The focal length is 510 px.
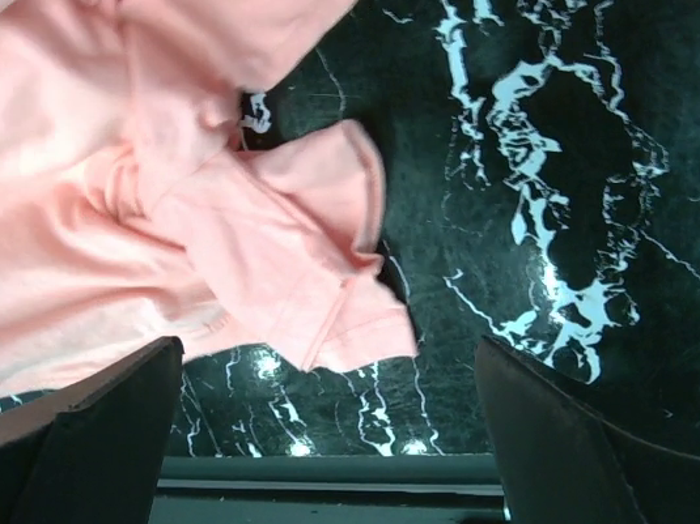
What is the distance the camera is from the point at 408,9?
0.784ft

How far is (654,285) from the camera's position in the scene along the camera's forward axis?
0.249 meters

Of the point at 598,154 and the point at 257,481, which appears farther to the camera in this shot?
the point at 257,481

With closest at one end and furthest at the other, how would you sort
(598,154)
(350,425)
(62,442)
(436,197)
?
(62,442) → (598,154) → (436,197) → (350,425)

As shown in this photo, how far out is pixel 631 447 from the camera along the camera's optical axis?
73 millimetres

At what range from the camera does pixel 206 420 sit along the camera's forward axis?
15.09 inches

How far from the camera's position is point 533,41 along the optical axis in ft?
0.750

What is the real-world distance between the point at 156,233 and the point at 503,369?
23.0 centimetres

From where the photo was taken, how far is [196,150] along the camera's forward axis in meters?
0.251

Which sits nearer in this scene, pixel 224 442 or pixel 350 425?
pixel 350 425

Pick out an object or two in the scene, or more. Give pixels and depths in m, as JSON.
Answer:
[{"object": "loose sleeve", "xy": [302, 264], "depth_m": 0.268}]

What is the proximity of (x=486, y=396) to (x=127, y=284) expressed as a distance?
0.796ft

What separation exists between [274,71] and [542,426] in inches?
8.51

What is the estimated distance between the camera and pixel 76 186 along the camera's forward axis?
29.1cm

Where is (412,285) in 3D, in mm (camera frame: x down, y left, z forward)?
(13, -35, 289)

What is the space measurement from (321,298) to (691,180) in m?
0.180

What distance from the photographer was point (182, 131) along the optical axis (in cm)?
24.6

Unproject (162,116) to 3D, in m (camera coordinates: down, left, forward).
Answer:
(-0.069, 0.089, 0.244)
